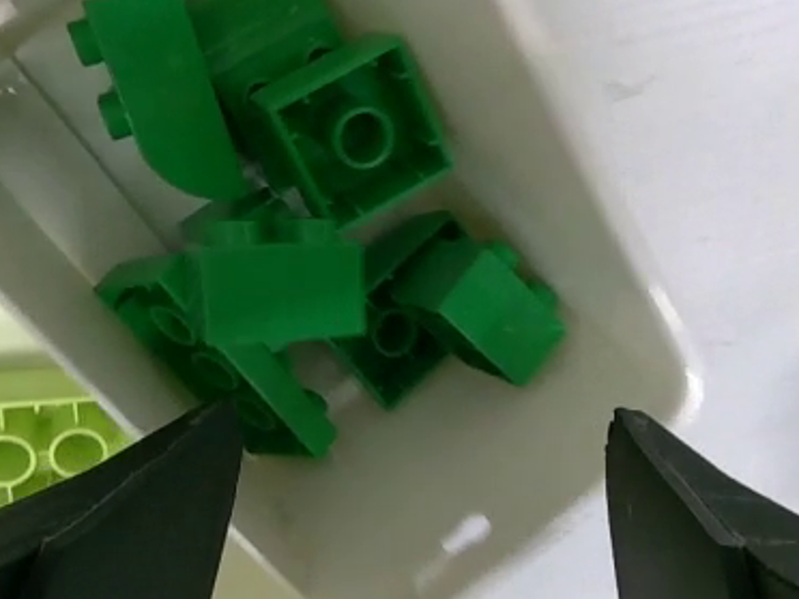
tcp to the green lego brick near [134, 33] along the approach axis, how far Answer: Approx. 0.074 m
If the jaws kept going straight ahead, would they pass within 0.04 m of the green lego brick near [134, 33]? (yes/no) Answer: No
